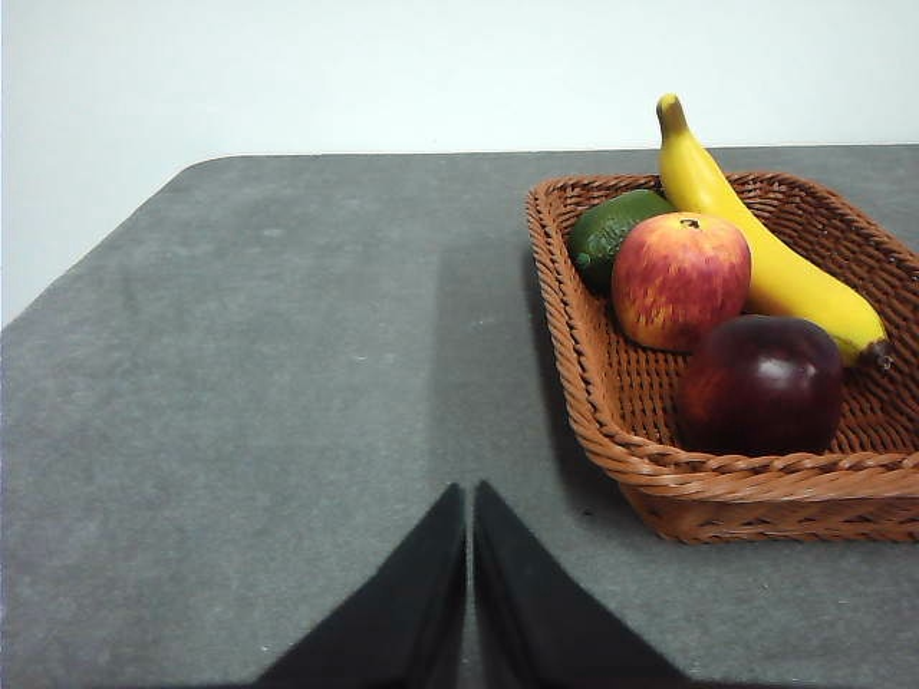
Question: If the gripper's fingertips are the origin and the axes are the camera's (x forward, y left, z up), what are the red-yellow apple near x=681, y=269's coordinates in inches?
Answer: (7.7, -4.0, 2.6)

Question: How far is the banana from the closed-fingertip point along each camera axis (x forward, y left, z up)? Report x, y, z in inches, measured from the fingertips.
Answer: (8.6, -6.5, 2.4)

